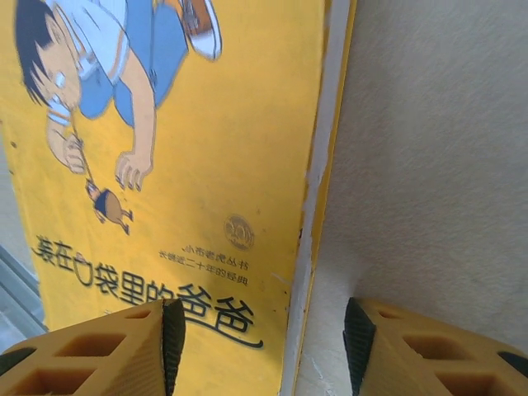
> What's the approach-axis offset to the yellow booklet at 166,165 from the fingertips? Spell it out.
fourteen millimetres
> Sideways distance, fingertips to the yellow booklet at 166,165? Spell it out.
twenty-eight millimetres left
